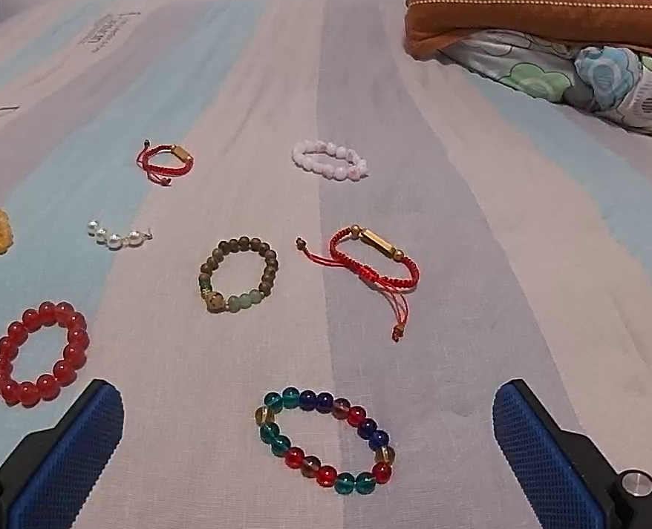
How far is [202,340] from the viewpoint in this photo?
0.26m

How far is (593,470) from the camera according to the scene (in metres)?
0.07

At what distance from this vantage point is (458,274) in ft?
1.08

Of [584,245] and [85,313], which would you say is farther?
[584,245]

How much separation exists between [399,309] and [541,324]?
0.10 m

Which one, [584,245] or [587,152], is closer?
[584,245]

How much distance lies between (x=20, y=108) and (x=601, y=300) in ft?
2.59

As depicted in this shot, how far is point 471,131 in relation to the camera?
1.877ft

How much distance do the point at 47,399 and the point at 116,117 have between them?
0.43 metres

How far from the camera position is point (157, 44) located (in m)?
0.84

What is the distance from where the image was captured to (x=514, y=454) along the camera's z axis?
0.318ft

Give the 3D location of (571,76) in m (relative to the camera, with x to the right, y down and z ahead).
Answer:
(0.480, -0.364, 0.745)

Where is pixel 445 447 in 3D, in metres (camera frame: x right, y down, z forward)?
(0.063, 0.096, 0.222)

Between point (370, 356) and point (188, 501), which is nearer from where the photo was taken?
point (188, 501)

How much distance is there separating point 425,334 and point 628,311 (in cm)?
18.2

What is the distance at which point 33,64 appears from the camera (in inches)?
30.10

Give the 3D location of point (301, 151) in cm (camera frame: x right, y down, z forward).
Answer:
(-2.5, -11.4, 45.1)

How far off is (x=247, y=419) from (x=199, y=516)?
60 mm

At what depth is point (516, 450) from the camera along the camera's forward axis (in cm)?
9.6

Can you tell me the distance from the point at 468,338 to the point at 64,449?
0.25 meters

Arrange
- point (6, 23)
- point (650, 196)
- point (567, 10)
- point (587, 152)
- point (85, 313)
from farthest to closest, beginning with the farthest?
point (6, 23)
point (567, 10)
point (587, 152)
point (650, 196)
point (85, 313)

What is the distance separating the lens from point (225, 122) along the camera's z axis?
52.6 cm

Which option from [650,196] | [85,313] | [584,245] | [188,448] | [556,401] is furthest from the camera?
[650,196]
